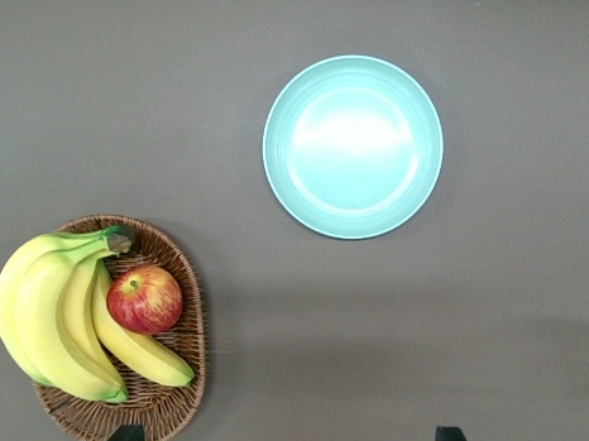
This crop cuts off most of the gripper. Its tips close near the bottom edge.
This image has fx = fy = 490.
Input: For the red-yellow apple near (145, 297), what's the left/right correction for the gripper?
Output: left by 17.4 cm
Input: In image terms, is the pale mint-green plate near (353, 129) left of the end effector? Reply YES or NO.
Output: NO
Input: Would a 90 cm advance of the TCP along its approach vector fall short of the pale mint-green plate near (353, 129)? Reply YES or NO.
Output: NO
